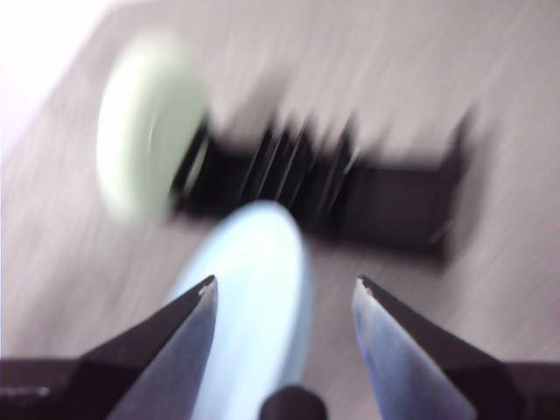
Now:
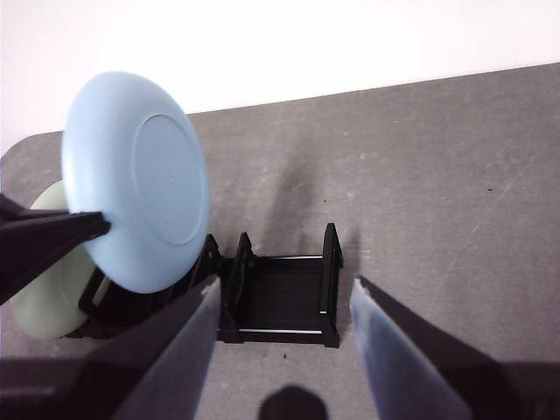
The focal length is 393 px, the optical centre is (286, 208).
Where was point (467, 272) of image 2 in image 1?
out of view
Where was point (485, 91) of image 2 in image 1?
out of view
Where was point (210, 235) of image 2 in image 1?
[305, 130]
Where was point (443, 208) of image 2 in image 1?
out of view
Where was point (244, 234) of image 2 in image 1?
[345, 131]
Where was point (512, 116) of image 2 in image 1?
out of view
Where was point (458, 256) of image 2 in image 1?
out of view
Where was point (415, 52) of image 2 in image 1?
out of view
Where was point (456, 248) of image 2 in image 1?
out of view
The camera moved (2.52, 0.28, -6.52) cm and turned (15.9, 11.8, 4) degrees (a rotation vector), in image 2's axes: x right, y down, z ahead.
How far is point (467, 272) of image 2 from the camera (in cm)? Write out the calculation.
Match in image 1: out of view, so can't triangulate
Depth by eye ≈ 46.6 cm
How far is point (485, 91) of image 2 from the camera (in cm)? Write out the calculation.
Match in image 1: out of view, so can't triangulate
Depth by eye ≈ 68.1 cm
